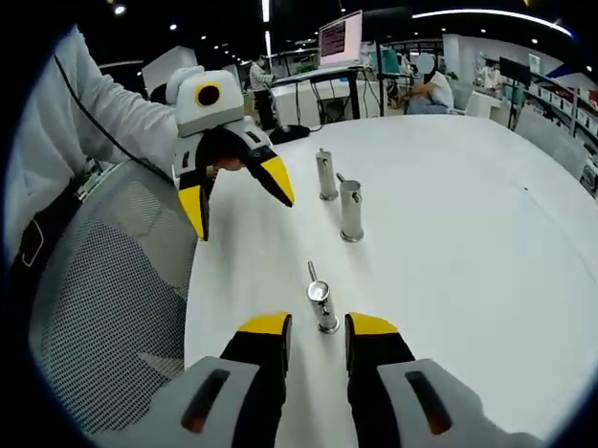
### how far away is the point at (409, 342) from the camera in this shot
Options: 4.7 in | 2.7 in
4.7 in

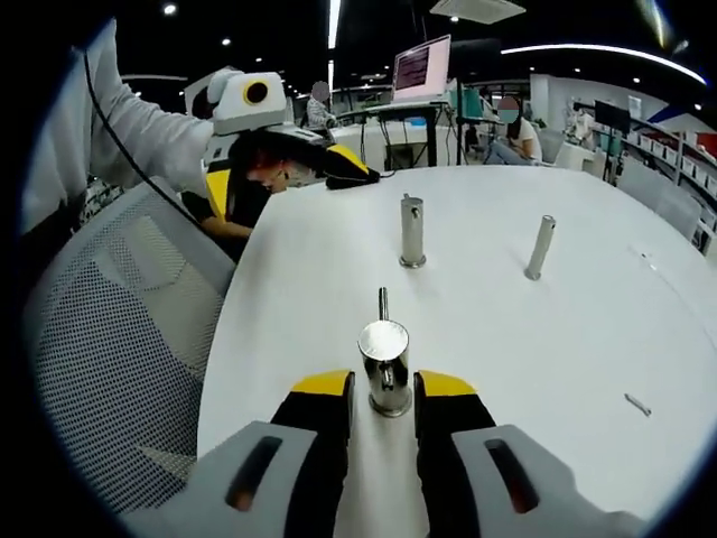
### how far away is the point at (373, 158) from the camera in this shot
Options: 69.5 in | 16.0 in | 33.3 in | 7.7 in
69.5 in

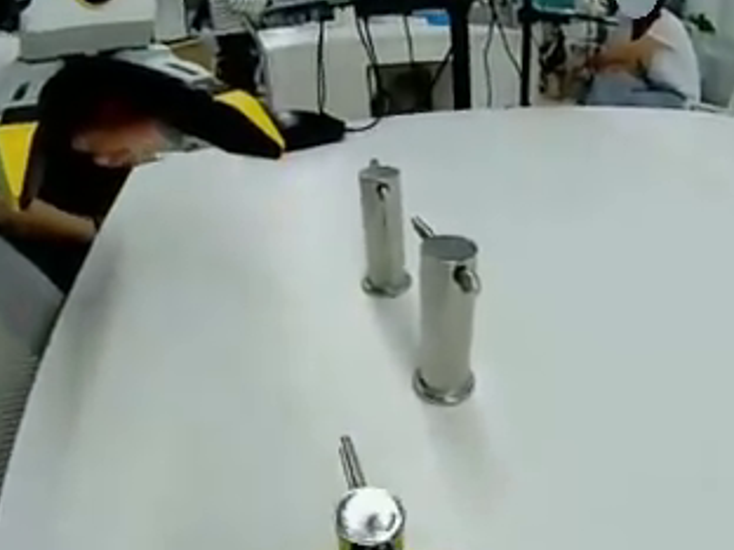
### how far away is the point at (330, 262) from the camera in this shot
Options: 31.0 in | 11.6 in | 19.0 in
11.6 in

